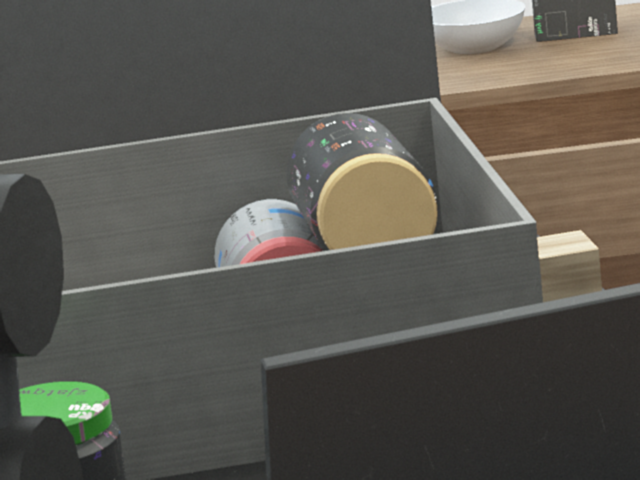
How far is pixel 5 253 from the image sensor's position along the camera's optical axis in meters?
1.14

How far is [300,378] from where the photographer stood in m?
1.15

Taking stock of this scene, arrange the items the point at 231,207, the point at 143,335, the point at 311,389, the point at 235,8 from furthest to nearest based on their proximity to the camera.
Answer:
the point at 235,8 → the point at 231,207 → the point at 143,335 → the point at 311,389

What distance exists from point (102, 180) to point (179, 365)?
297 mm

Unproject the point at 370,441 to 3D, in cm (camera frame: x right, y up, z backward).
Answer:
(2.3, -9.0, -118.0)

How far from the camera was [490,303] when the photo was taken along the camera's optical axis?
5.029 ft

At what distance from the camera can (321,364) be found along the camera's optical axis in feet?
3.77

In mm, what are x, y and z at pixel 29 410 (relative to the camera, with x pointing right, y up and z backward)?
(-153, -90, -1386)

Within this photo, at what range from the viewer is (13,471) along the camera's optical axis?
3.763ft

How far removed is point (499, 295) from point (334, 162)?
15.5 centimetres

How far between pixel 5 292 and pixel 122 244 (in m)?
0.66

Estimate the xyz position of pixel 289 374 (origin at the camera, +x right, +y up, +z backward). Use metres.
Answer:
(-0.013, -0.058, -1.146)

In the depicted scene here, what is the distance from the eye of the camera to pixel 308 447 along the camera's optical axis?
1171 mm

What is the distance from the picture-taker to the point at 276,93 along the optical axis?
2.08 meters

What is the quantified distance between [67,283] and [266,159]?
0.525 feet

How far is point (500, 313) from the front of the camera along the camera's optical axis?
3.834 feet

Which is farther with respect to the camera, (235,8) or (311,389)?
(235,8)

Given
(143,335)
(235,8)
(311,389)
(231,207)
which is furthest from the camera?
(235,8)

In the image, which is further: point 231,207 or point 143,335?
point 231,207

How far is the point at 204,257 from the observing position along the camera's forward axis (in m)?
1.81

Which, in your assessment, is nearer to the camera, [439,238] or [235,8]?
[439,238]

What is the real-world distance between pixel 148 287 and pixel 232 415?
0.306 ft

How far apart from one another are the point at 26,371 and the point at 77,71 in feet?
1.86
